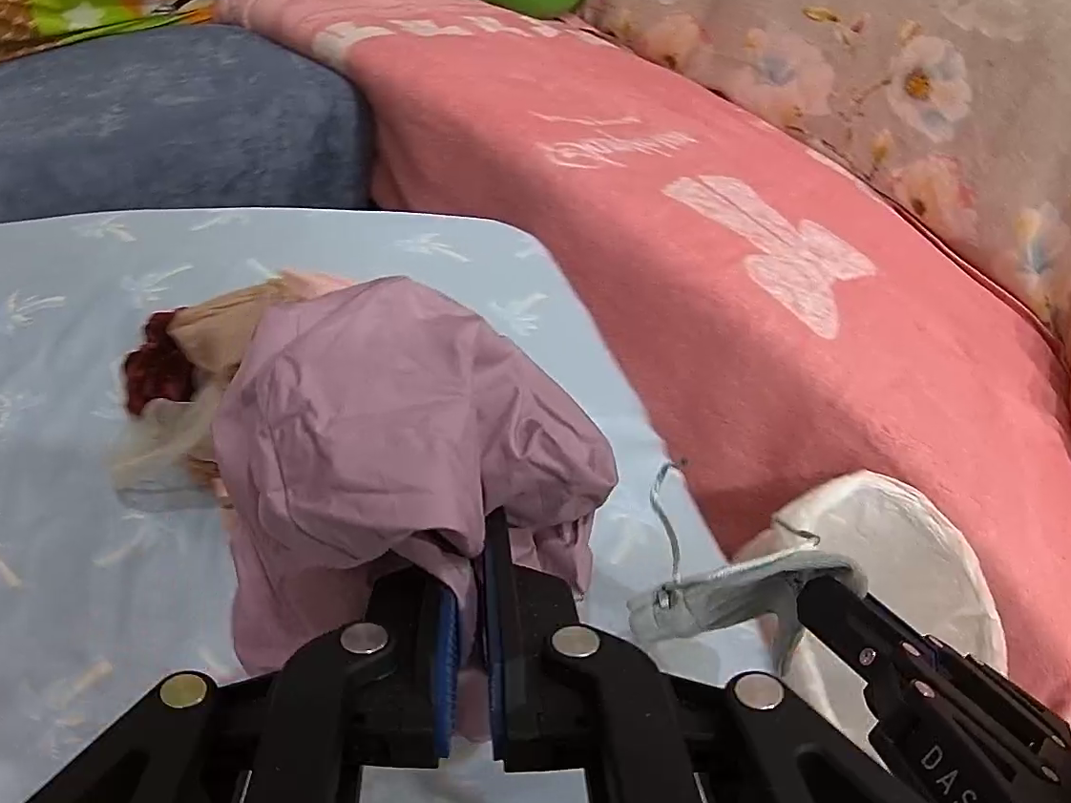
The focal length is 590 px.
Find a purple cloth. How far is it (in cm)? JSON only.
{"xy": [377, 420], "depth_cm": 10.3}
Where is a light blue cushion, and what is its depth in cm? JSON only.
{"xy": [170, 115], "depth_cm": 54.0}
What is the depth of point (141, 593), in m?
0.21
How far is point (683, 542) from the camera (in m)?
0.31
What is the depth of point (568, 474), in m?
0.11
